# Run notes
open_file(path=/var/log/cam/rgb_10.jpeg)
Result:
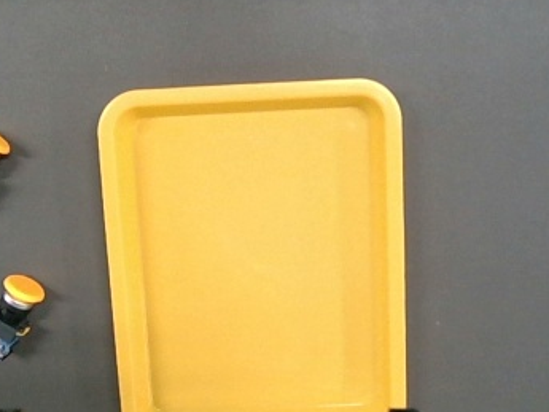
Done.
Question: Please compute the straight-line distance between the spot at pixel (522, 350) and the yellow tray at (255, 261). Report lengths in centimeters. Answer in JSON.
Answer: {"estimate_cm": 27.2}

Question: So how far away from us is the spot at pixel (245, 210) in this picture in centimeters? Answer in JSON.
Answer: {"estimate_cm": 57.4}

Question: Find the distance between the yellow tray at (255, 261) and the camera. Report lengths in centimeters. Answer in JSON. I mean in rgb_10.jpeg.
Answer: {"estimate_cm": 58.1}

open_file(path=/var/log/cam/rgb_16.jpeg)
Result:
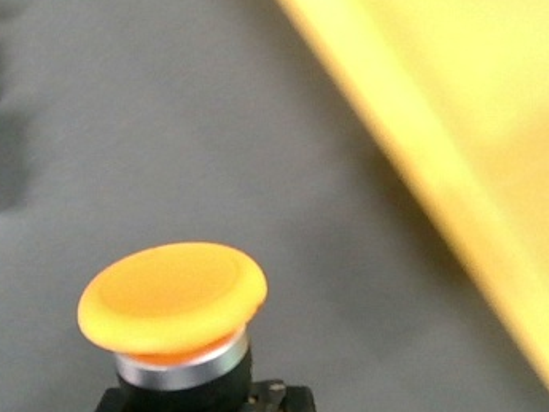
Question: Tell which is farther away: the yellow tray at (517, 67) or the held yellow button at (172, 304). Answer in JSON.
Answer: {"estimate": "yellow tray"}

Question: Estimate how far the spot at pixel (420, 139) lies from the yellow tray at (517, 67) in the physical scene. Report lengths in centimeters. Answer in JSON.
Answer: {"estimate_cm": 5.8}

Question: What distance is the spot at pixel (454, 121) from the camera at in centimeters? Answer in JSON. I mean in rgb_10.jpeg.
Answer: {"estimate_cm": 57.4}

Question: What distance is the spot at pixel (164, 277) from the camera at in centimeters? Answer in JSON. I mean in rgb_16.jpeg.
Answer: {"estimate_cm": 13.5}

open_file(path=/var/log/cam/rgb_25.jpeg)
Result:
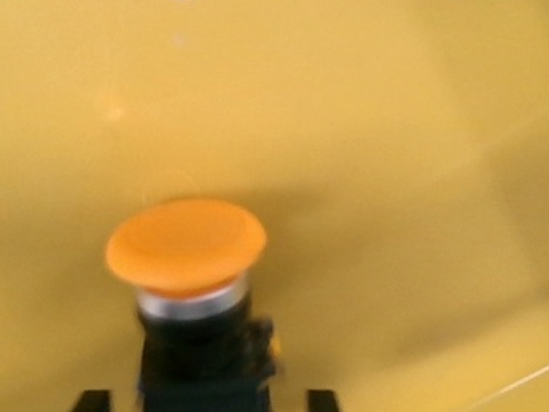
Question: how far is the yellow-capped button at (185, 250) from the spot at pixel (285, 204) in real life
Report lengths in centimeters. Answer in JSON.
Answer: {"estimate_cm": 3.8}

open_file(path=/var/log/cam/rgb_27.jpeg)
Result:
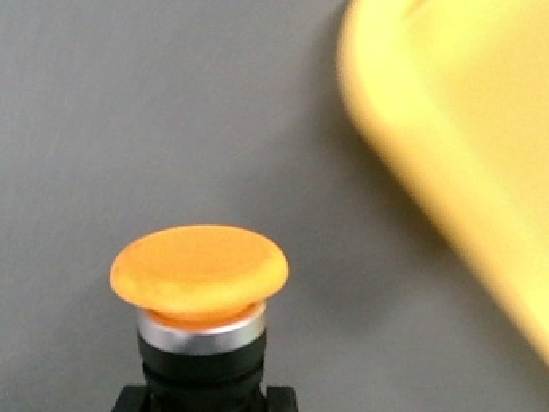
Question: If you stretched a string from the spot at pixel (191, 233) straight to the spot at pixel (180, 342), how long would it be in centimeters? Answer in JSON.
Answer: {"estimate_cm": 2.9}

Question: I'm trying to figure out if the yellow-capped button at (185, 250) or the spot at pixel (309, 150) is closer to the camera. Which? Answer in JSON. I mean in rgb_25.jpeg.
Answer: {"estimate": "yellow-capped button at (185, 250)"}

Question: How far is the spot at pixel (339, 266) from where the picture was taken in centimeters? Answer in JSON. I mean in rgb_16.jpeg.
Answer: {"estimate_cm": 25.3}

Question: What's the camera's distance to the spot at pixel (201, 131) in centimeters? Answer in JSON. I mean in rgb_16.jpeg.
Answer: {"estimate_cm": 23.2}

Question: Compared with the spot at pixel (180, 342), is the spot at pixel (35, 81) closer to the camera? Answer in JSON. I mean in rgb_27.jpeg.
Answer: {"estimate": false}

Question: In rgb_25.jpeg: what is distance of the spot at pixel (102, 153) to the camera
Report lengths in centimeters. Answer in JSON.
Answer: {"estimate_cm": 16.0}

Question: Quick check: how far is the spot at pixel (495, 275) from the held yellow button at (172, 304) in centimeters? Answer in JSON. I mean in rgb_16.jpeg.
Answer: {"estimate_cm": 14.1}

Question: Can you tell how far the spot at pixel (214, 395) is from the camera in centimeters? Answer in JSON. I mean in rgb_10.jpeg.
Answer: {"estimate_cm": 59.6}

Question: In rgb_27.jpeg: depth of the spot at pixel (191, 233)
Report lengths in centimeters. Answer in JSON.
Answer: {"estimate_cm": 14.7}

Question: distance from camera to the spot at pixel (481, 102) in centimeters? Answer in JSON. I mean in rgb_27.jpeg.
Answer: {"estimate_cm": 21.7}

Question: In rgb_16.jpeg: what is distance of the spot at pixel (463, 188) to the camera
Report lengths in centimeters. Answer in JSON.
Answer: {"estimate_cm": 21.4}

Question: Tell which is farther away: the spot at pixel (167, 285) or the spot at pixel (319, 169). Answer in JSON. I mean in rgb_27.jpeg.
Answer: {"estimate": "spot at pixel (319, 169)"}

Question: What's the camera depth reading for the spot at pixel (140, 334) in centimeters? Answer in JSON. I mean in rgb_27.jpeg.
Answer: {"estimate_cm": 13.5}

